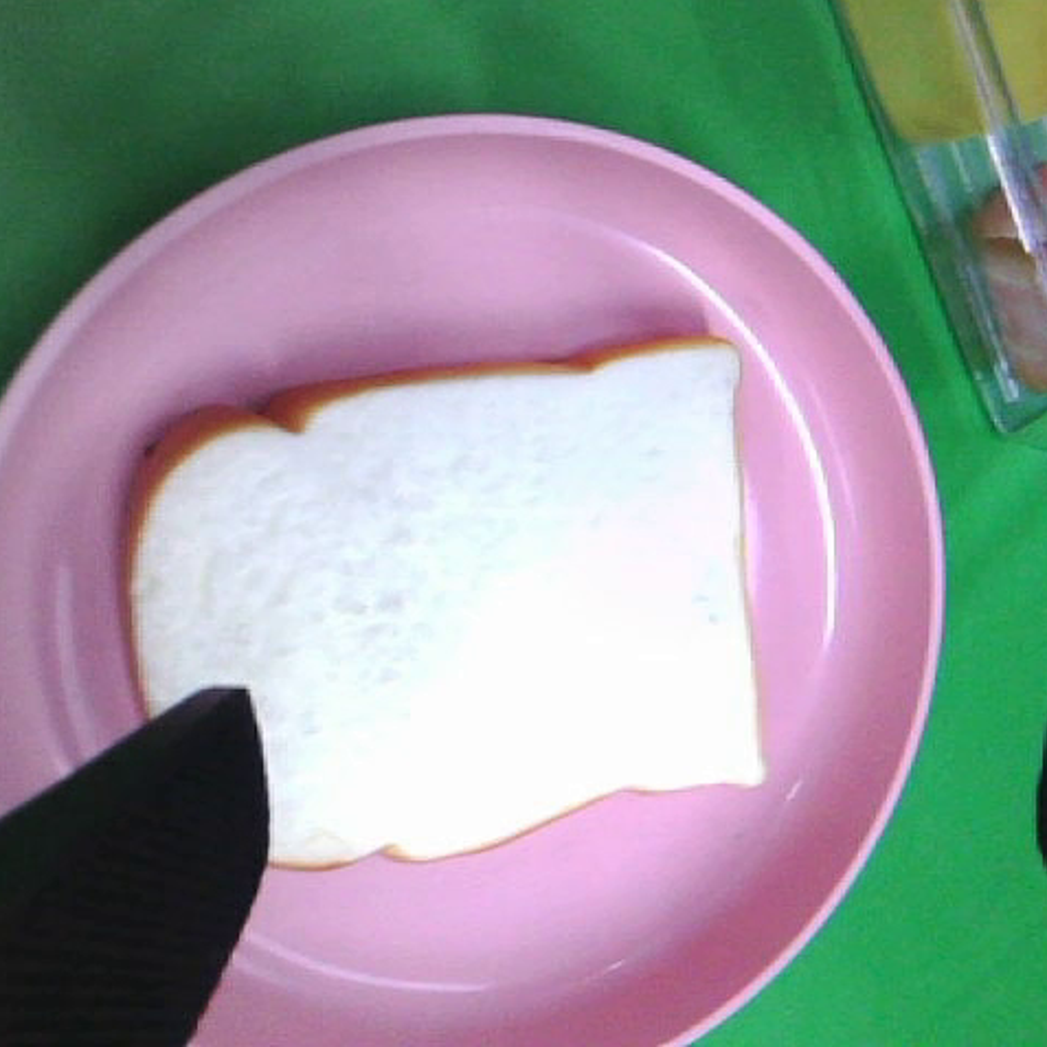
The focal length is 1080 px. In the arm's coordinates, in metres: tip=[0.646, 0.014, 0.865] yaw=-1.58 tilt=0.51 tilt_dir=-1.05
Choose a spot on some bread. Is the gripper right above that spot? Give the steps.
Bread: at (464, 580)
Spot straight below the gripper: (409, 570)
Error right in the picture ≈ 0.011 m
Error up in the picture ≈ -0.003 m
Picture right, in the arm's axes = (cos(yaw), sin(yaw)) = (cos(-1.58), sin(-1.58)) = (-0.009, -1.000)
Picture up, in the arm's axes = (-sin(yaw), cos(yaw)) = (1.000, -0.009)
Move = error right × picture right + error up × picture up = 0.011 × (-0.009, -1.000) + (-0.003) × (1.000, -0.009) = (-0.003, -0.011) m
New position = tip + move = (0.646, 0.014) + (-0.003, -0.011) = (0.643, 0.003) m
Distance to move = √((-0.003)² + (-0.011)²) = 0.011 m
Lined up (within 0.02 m)? 0.011 < 0.02, so yes
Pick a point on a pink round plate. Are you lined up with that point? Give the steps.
Pink round plate: at (433, 240)
Spot straight below the gripper: (409, 570)
Error right in the picture ≈ 0.009 m
Error up in the picture ≈ 0.066 m
Picture right, in the arm's axes = (cos(yaw), sin(yaw)) = (cos(-1.58), sin(-1.58)) = (-0.009, -1.000)
Picture up, in the arm's axes = (-sin(yaw), cos(yaw)) = (1.000, -0.009)
Move = error right × picture right + error up × picture up = 0.009 × (-0.009, -1.000) + 0.066 × (1.000, -0.009) = (0.066, -0.010) m
New position = tip + move = (0.646, 0.014) + (0.066, -0.010) = (0.712, 0.004) m
Distance to move = √(0.066² + (-0.010)²) = 0.067 m
Lined up (within 0.02 m)? 0.067 ≥ 0.02, so no
